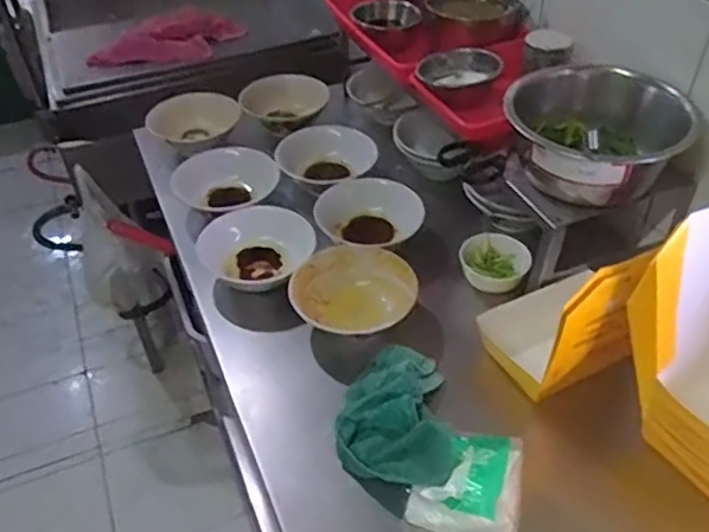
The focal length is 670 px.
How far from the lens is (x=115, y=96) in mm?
1352

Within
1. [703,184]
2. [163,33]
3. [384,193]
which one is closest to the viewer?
[703,184]

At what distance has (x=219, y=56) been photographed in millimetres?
1460

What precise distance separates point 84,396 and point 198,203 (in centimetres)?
99.6

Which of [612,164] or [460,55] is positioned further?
[460,55]

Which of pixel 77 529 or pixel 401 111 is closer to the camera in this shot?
pixel 401 111

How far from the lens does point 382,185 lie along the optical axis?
961mm

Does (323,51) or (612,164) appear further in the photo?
(323,51)

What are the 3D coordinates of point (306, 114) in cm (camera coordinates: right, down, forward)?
(-8.3, -26.3, 117.3)

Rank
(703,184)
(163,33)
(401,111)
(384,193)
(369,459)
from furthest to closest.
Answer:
(163,33), (401,111), (384,193), (703,184), (369,459)

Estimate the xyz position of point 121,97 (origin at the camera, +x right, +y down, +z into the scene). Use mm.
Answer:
(-471, -340, 1367)

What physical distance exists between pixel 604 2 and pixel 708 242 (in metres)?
0.535

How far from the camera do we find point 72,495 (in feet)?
5.206

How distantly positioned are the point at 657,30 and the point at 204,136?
742 mm

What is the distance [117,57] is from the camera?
1.423 meters

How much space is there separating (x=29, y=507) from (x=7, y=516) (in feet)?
0.152

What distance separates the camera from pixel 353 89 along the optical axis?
1263 millimetres

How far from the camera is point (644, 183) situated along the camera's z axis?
775 mm

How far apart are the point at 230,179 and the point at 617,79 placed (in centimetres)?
56.2

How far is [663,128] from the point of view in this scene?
77.1 centimetres

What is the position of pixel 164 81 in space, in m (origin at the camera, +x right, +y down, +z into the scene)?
(-0.392, -0.381, 1.395)

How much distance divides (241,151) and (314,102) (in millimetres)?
214

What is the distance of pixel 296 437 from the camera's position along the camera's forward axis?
1.282m
